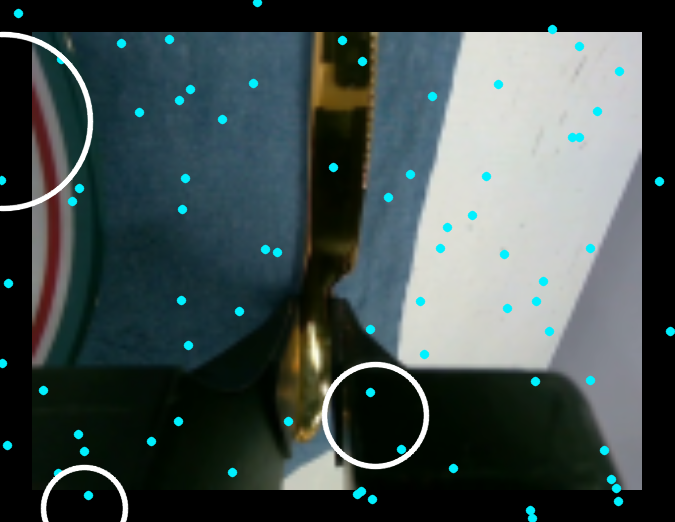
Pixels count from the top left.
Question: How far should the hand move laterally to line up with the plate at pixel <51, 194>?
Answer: left by 55 mm

